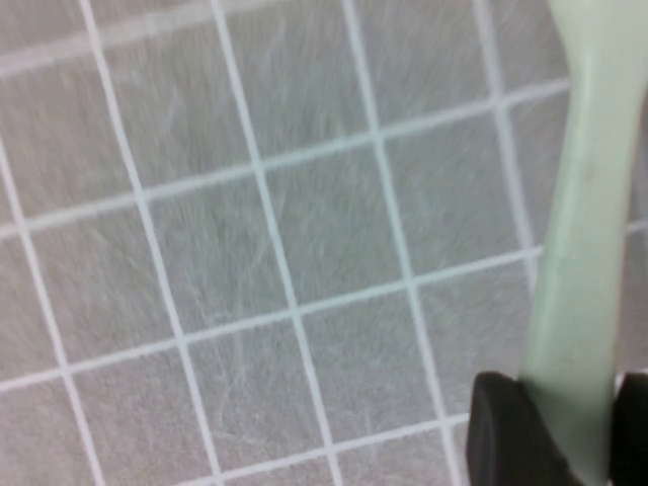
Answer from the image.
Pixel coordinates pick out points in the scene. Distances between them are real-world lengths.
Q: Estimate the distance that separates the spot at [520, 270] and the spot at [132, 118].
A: around 14.4 cm
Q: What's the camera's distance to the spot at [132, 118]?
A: around 20.8 cm
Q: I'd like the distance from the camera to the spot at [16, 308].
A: around 21.5 cm
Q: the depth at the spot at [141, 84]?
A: around 20.7 cm
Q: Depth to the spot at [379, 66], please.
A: around 20.8 cm
